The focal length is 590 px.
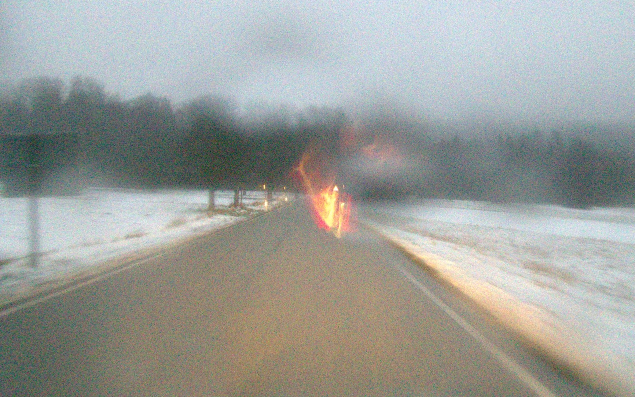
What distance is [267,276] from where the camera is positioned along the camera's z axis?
11.2 meters

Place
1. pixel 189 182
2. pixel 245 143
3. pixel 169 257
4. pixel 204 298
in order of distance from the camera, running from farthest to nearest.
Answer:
pixel 245 143, pixel 189 182, pixel 169 257, pixel 204 298

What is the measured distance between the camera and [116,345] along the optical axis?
624 cm

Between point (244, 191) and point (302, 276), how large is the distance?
139 feet

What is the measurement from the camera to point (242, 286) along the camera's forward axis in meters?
9.98

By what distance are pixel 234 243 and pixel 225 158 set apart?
76.6 feet

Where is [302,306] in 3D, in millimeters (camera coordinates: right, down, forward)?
(-207, 1446, 8343)

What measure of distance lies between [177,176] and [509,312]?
3679 centimetres

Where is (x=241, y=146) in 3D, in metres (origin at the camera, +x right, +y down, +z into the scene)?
(-5.51, -3.58, 43.11)

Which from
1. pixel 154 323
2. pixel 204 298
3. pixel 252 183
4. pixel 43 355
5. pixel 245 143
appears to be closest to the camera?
pixel 43 355

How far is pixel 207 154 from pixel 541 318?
1472 inches

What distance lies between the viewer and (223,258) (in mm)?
13777

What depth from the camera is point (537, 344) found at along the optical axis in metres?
6.23

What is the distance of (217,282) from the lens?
10337 mm

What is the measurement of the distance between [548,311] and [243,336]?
13.6 ft

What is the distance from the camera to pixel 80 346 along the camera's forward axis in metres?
6.18

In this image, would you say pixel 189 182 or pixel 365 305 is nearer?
pixel 365 305

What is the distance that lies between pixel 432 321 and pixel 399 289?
2.27 m

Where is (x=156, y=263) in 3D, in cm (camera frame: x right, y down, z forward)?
(-367, 140, 1356)

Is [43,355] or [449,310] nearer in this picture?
[43,355]

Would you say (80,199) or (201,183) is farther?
(201,183)

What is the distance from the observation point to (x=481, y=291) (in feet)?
30.5

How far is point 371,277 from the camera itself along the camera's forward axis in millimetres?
11052
